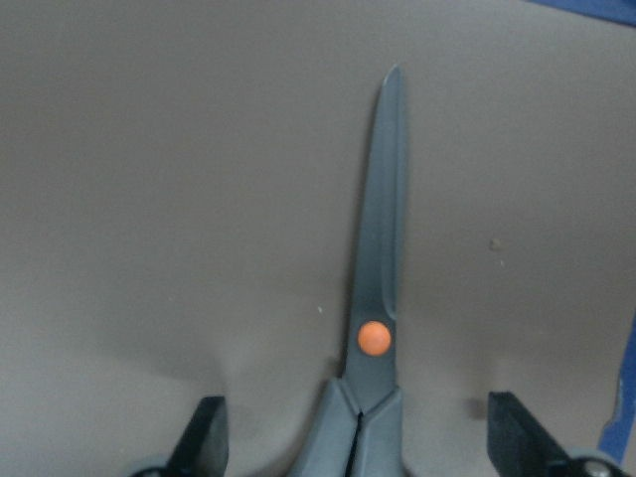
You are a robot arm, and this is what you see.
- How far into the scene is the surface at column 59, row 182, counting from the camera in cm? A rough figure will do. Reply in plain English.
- 14 cm from the camera.
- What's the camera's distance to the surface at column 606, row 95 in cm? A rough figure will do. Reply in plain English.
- It's 15 cm away.
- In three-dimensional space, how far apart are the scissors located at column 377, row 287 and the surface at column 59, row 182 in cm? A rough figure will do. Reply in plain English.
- Looks like 10 cm.
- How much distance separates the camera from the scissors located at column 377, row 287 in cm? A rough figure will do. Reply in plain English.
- Around 14 cm.
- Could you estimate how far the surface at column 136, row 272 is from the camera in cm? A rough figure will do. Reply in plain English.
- I'd estimate 14 cm.
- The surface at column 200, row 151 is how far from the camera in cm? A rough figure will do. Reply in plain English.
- That's 14 cm.
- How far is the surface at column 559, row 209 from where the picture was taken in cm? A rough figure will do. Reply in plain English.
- 15 cm.
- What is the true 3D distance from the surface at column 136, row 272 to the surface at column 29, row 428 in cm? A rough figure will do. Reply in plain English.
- It's about 6 cm.
